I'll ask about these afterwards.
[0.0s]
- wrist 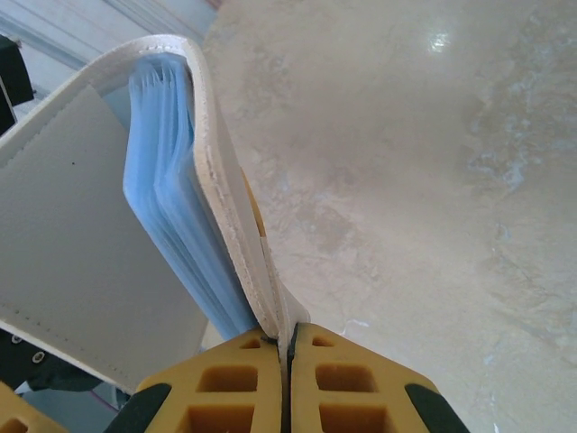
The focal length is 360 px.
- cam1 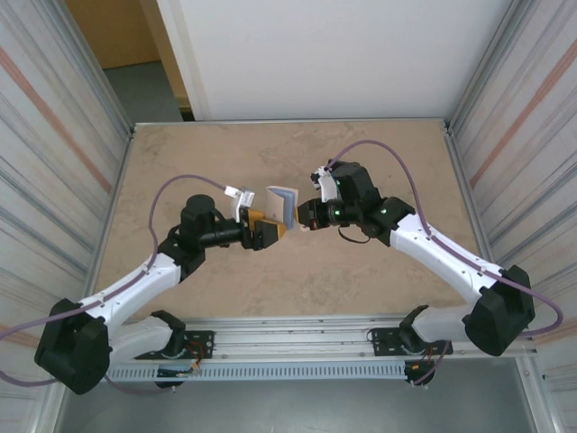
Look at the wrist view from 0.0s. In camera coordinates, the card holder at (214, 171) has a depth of 6.4 cm.
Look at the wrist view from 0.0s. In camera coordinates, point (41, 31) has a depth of 51.9 cm.
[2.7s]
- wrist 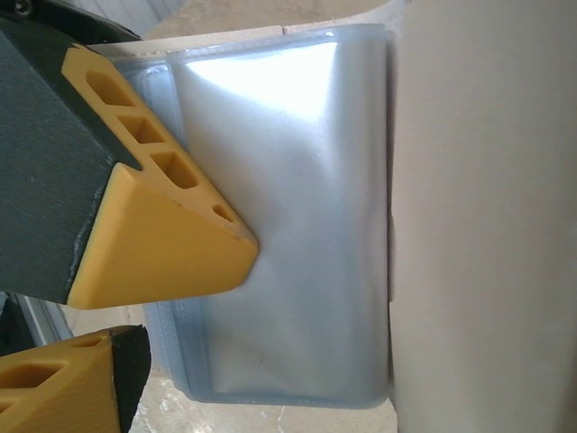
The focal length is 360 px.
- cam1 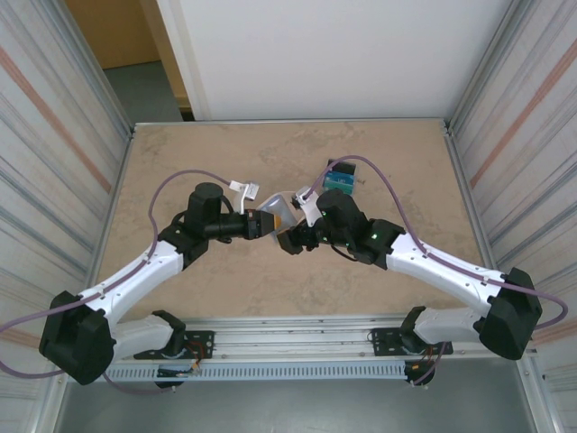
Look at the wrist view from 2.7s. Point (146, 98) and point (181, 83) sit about 1.0 cm from each other.
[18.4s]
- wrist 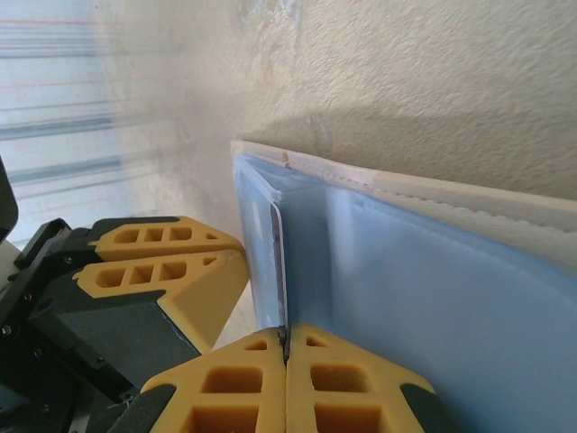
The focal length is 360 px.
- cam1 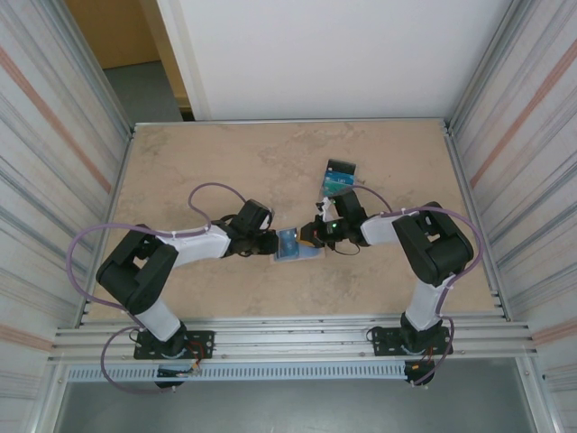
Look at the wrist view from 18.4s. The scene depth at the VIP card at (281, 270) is 10.1 cm.
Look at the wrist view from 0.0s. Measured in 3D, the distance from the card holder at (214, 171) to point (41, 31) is 63.0 cm.
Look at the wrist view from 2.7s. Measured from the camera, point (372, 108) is 7.7 cm away.
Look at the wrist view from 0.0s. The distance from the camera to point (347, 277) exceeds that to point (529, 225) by 7.9 cm.
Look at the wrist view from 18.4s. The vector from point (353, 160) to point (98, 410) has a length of 15.1 cm.
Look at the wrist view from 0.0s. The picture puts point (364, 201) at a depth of 33.5 cm.
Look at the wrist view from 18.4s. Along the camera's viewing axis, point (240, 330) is 22.9 cm out.
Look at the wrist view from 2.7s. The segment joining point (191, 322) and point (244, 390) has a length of 2.5 cm.
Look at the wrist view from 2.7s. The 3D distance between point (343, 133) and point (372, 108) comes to 0.8 cm.
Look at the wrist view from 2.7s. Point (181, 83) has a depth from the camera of 8.5 cm.
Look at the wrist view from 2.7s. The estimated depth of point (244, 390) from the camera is 10.3 cm.
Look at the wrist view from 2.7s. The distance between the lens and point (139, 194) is 6.7 cm.
